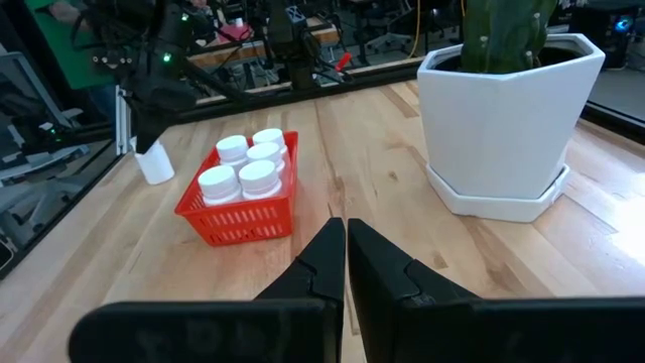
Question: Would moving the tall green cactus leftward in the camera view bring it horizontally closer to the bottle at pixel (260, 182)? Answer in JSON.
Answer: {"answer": "yes"}

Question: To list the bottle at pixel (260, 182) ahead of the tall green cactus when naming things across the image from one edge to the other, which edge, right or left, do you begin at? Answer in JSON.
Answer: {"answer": "left"}

